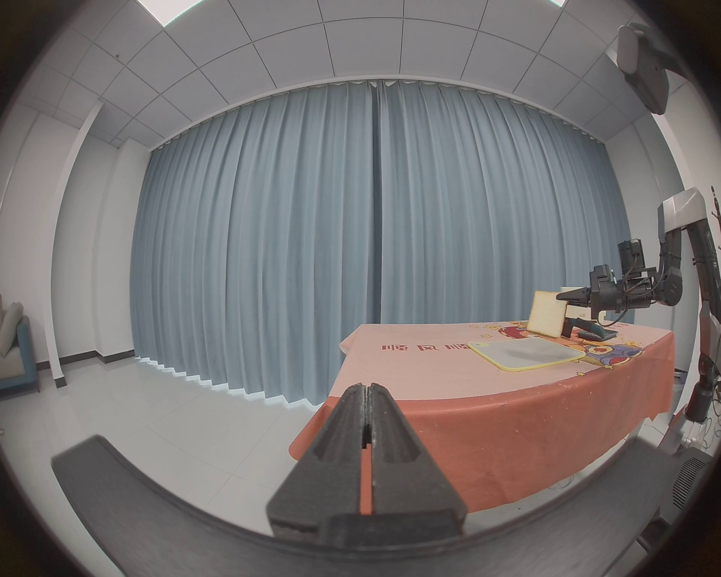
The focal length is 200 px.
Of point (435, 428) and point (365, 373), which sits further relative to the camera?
point (365, 373)

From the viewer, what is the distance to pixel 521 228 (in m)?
1.234

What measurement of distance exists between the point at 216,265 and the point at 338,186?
118.0 centimetres

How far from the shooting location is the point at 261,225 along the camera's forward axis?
4.450ft

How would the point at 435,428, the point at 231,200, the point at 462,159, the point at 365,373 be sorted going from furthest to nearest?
the point at 231,200
the point at 462,159
the point at 365,373
the point at 435,428

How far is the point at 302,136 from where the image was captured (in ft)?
4.356

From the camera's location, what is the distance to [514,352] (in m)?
0.369

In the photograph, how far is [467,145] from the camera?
4.080 feet

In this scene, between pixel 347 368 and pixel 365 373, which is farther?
pixel 347 368

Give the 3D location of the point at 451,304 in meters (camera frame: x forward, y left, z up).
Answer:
(1.253, -0.614, -0.113)

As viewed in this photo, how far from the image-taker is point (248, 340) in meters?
1.381

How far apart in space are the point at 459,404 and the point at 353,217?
125.6cm

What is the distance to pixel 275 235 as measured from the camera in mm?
1373

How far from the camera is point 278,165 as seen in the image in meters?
1.358

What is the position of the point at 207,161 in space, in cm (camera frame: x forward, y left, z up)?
(140.8, 153.2, 125.7)

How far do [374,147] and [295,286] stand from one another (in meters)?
1.214

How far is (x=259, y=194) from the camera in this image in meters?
1.377

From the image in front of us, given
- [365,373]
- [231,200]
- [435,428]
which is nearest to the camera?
[435,428]

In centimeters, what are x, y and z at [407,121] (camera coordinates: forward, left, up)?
(125.0, -37.5, 133.7)

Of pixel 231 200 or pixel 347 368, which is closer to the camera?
pixel 347 368

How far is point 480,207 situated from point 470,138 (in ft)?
2.137

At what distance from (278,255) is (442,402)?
4.632 ft

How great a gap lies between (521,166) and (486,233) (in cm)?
76.1
